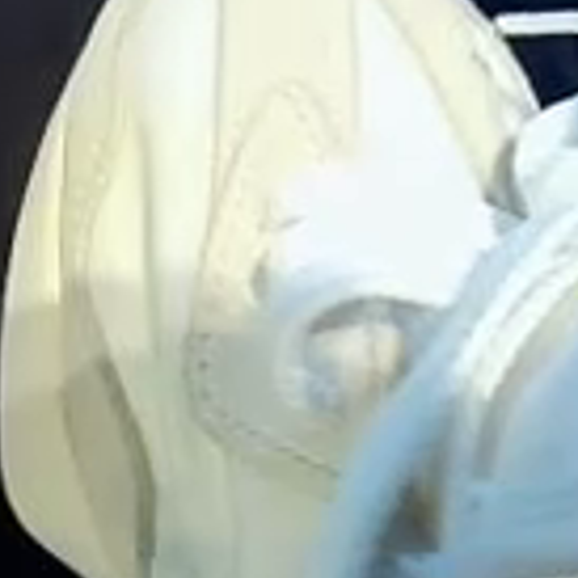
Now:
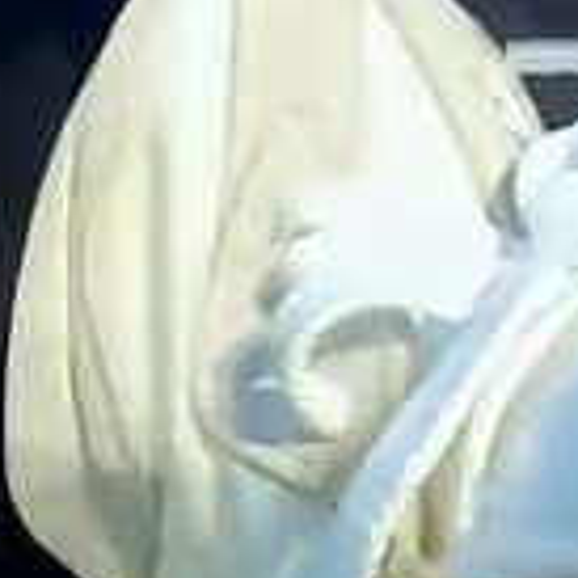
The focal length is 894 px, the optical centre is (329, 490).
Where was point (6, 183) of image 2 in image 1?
hidden
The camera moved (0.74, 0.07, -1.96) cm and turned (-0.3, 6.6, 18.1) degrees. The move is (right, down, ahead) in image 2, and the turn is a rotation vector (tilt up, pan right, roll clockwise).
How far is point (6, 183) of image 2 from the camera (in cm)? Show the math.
Match in image 1: hidden, so can't triangulate
Estimated depth ~ 23.7 cm
